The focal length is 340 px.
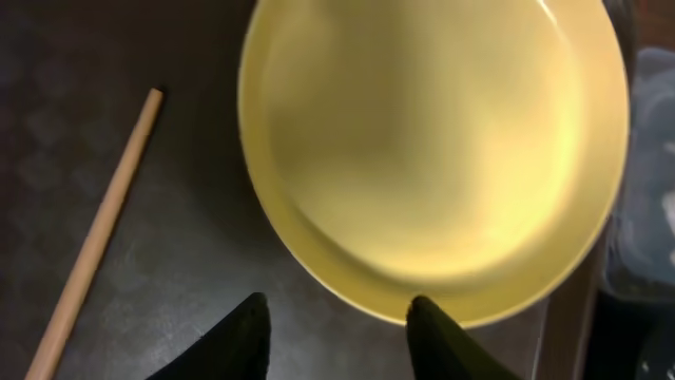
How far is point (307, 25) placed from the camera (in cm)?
14.8

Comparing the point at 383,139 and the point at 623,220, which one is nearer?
the point at 383,139

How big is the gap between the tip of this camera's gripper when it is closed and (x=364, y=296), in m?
0.050

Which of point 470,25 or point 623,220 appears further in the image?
point 623,220

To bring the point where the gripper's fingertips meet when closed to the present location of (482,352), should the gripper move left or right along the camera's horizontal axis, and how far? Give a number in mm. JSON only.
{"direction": "right", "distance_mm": 28}

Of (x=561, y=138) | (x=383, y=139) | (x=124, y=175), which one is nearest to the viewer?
(x=124, y=175)

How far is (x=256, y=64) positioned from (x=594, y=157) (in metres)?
0.172

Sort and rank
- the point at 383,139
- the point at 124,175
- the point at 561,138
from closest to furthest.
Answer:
the point at 124,175 → the point at 383,139 → the point at 561,138

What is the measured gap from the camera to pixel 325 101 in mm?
151

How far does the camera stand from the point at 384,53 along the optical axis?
15.7cm

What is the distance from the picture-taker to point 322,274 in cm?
13.7

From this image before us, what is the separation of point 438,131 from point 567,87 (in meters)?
0.078

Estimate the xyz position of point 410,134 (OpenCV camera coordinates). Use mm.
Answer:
(33, -26, 161)

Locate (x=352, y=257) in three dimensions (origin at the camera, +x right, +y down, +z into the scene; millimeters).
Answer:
(6, 30, 154)

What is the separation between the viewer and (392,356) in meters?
0.163

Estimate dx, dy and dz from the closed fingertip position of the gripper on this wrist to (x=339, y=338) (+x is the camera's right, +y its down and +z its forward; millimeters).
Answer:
(1, 34, 61)

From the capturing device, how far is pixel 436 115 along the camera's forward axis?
0.538ft

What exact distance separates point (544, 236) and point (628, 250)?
0.060 metres

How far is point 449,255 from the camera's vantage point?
0.549ft

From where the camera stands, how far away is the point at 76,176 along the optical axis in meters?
0.130

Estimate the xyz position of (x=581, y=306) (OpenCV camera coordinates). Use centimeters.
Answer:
(13.1, 6.3, 18.3)

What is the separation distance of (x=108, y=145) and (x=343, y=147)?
0.094 metres

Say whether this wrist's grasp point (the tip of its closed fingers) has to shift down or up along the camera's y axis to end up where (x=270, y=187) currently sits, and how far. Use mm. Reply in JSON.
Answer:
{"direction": "up", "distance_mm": 35}

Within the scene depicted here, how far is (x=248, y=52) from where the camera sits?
0.127 metres

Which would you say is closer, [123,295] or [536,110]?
[123,295]

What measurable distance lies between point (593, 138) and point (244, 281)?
187 mm
